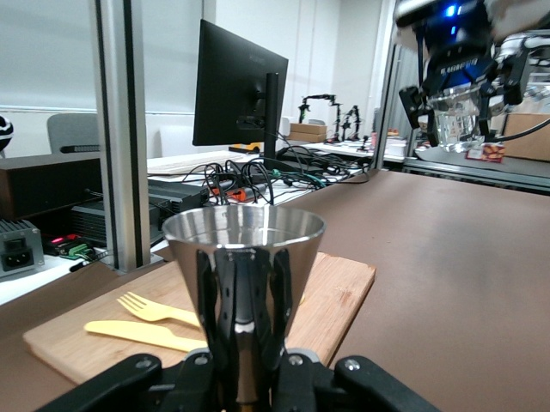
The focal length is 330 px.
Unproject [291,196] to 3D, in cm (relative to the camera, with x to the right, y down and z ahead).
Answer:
(3.7, -3.7, 91.0)

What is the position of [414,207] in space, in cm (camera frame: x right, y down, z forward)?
(36.4, -0.6, 88.5)

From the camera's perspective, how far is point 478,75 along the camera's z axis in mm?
376

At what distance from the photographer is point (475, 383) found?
29.5 cm

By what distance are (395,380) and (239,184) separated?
77.9cm

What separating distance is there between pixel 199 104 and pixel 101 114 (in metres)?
0.535

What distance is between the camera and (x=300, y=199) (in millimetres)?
865

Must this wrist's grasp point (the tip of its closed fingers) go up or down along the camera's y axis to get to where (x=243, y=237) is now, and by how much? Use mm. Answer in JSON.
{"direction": "up", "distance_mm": 51}

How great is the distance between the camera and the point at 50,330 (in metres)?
0.297

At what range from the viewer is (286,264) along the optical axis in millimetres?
89

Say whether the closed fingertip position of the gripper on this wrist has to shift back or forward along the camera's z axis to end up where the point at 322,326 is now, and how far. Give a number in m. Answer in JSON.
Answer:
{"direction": "forward", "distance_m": 0.167}

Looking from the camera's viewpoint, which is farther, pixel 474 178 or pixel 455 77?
pixel 474 178

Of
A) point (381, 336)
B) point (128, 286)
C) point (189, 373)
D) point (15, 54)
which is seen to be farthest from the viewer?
point (15, 54)

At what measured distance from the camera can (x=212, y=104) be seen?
36.47 inches

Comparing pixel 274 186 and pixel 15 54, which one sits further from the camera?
pixel 15 54

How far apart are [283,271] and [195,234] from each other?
0.140ft

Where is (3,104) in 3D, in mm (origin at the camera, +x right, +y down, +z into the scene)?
(-1441, -552, 1731)

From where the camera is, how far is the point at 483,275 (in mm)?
509

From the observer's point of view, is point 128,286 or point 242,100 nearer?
point 128,286

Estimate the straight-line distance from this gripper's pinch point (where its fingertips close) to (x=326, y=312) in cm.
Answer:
20.6

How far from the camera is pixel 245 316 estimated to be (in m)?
0.091

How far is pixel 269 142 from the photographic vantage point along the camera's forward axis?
113.8 centimetres

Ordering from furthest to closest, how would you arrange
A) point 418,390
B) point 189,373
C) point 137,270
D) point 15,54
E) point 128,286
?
point 15,54
point 137,270
point 128,286
point 418,390
point 189,373

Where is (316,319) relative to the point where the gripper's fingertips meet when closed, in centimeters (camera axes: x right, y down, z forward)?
(5.0, 5.1, 17.7)

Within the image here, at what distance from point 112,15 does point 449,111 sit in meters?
0.391

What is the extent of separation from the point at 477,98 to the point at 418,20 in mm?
118

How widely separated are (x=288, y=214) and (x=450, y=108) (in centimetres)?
35.7
